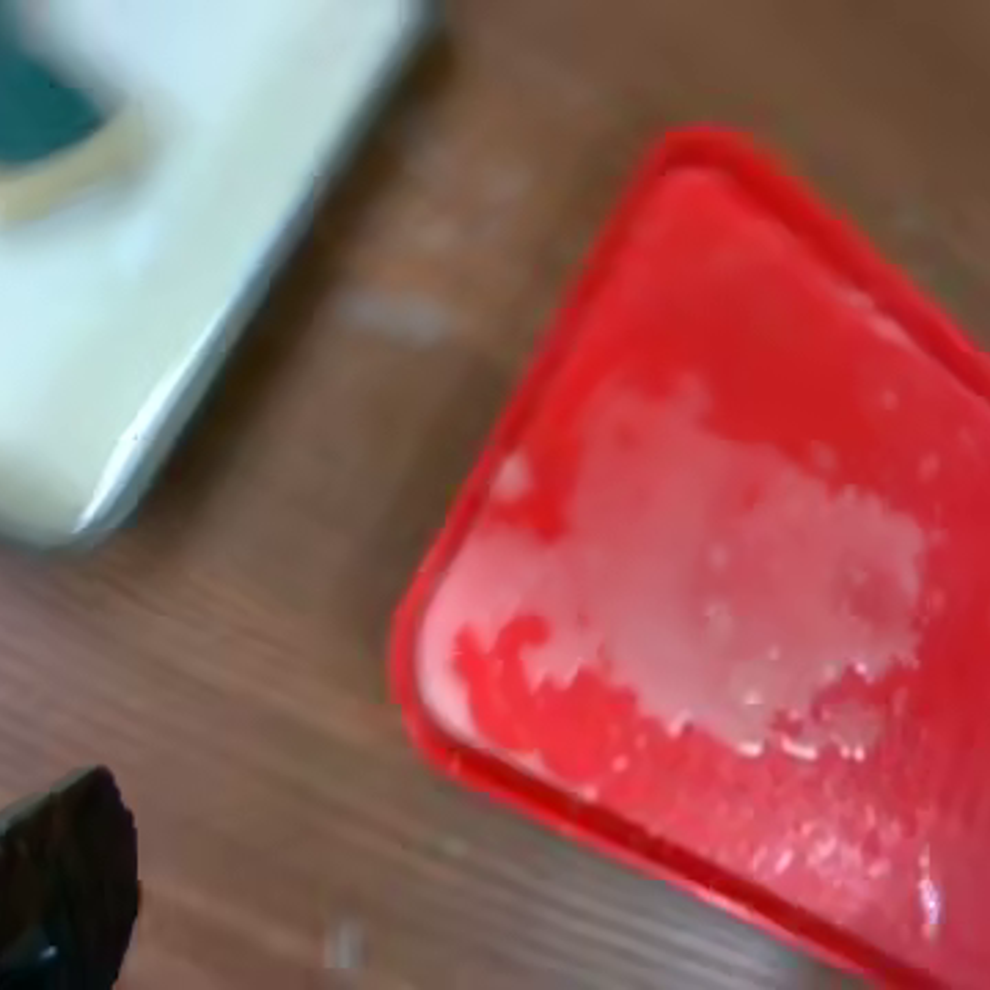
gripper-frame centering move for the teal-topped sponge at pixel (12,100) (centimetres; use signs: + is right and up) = [-17.6, 6.3]
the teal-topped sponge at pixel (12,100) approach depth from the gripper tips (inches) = 9.0
